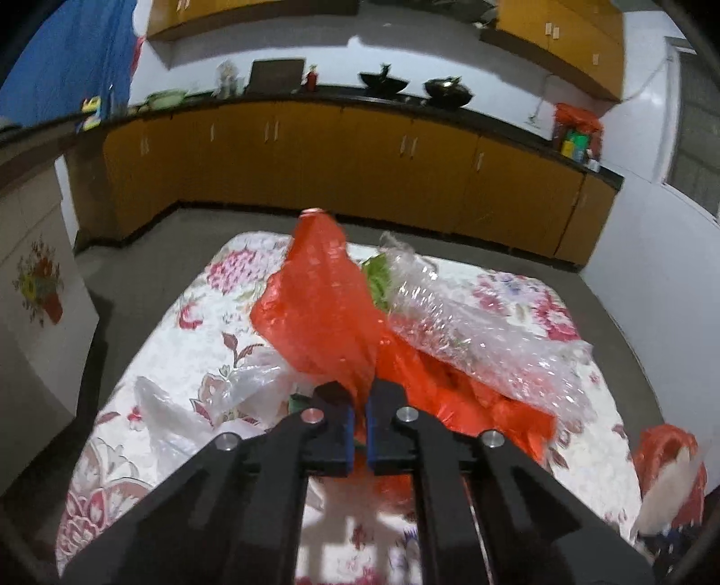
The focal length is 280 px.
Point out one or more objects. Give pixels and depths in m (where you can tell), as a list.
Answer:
- floral tablecloth (531,293): 0.373 m
- green scrap (378,275)
- red plastic bag (323,315): 0.098 m

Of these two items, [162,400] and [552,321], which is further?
[552,321]

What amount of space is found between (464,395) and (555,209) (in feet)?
5.97

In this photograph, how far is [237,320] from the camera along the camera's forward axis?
0.882 ft

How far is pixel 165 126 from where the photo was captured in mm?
1187

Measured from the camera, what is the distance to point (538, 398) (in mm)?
155

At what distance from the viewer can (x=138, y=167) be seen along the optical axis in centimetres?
110.0

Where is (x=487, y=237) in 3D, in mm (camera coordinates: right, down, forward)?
(815, -357, 1589)

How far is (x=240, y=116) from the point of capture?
124.7 centimetres

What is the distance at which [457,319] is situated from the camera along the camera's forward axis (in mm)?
163

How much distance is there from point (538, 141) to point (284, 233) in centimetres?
198.2

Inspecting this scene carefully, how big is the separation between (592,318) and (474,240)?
0.94m

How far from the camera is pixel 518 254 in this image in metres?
1.66

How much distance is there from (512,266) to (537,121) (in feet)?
4.05

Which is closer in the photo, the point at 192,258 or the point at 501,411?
the point at 501,411

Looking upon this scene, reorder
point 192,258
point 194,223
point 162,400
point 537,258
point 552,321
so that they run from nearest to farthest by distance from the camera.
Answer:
1. point 162,400
2. point 552,321
3. point 192,258
4. point 194,223
5. point 537,258

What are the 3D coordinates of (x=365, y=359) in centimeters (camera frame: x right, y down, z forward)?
(0.2, 2.3, 9.5)

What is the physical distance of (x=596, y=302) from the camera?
137.4 cm
